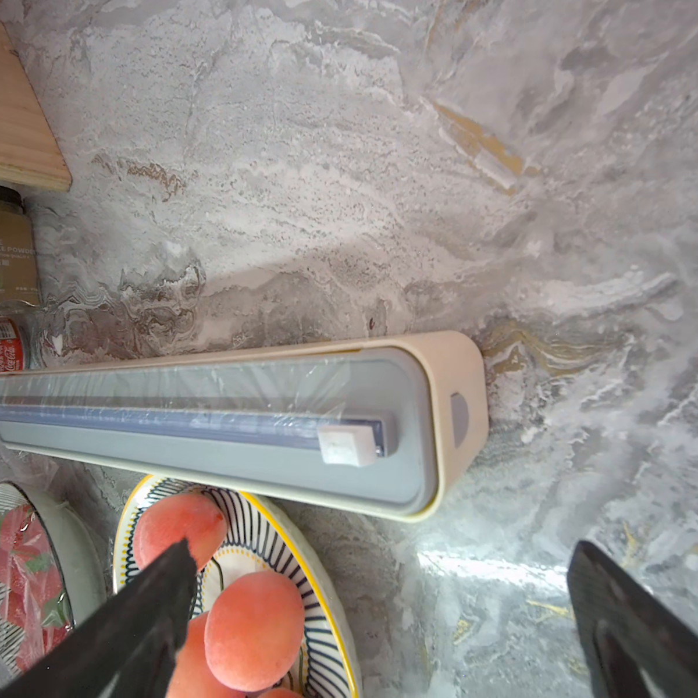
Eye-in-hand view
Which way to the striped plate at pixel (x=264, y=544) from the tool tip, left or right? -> left
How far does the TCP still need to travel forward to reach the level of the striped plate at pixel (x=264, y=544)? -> 9.4 centimetres from the fingertips.
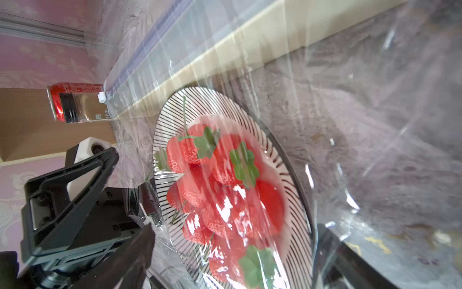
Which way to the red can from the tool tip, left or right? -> left
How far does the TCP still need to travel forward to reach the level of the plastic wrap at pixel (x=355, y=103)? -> 3.3 centimetres from the fingertips.
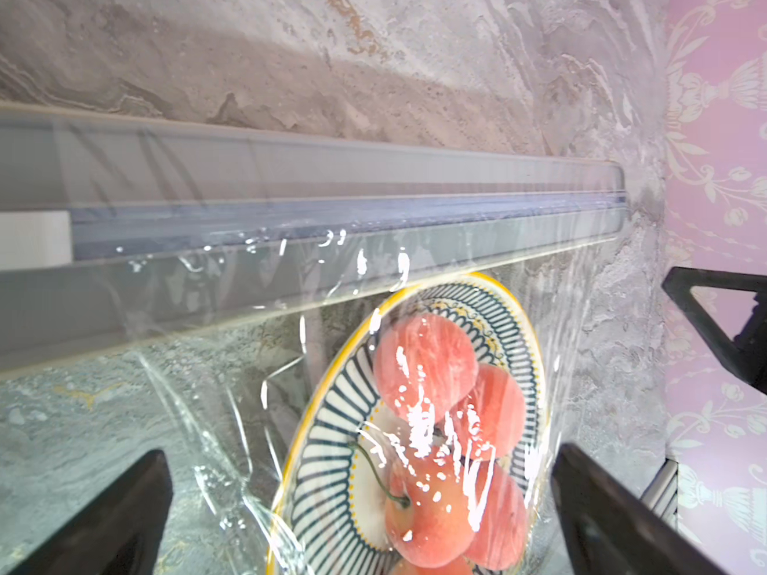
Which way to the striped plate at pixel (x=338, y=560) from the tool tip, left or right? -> left
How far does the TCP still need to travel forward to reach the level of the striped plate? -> 4.3 centimetres from the fingertips.
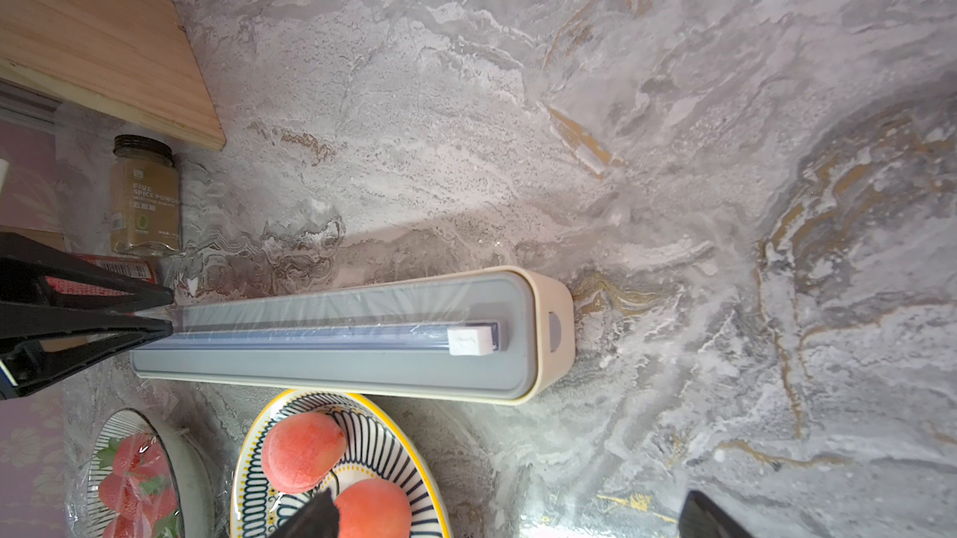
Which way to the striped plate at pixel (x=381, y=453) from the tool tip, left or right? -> left
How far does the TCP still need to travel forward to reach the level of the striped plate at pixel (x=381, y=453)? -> 11.3 centimetres from the fingertips.
